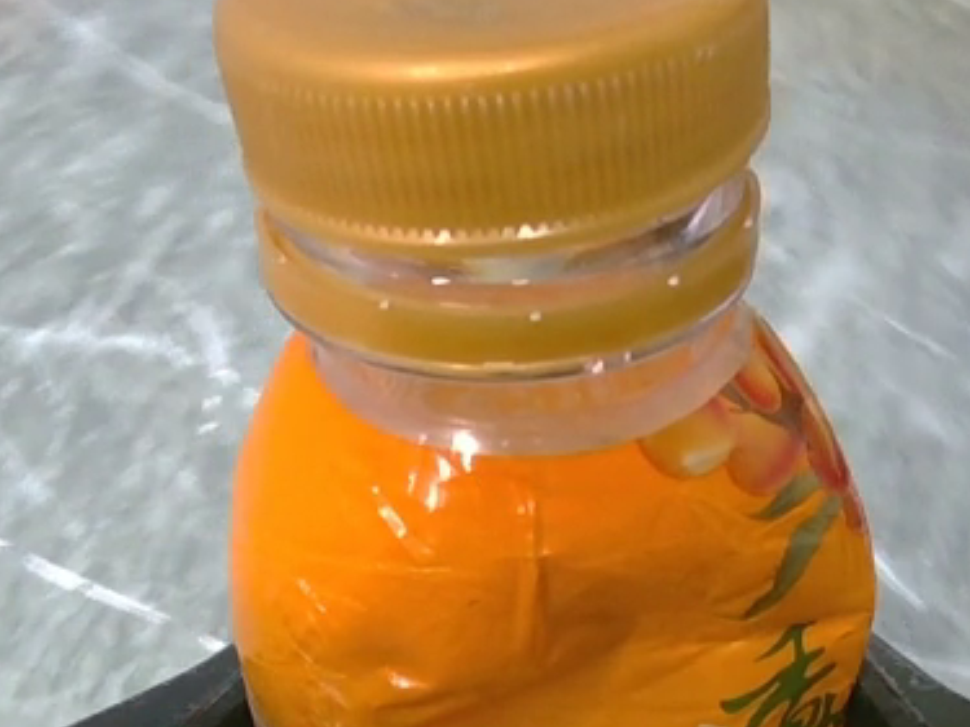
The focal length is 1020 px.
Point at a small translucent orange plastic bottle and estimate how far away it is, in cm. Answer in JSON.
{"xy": [554, 554], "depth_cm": 8.0}
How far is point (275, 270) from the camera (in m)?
0.075
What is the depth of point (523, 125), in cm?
6.0
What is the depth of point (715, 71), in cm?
6.5
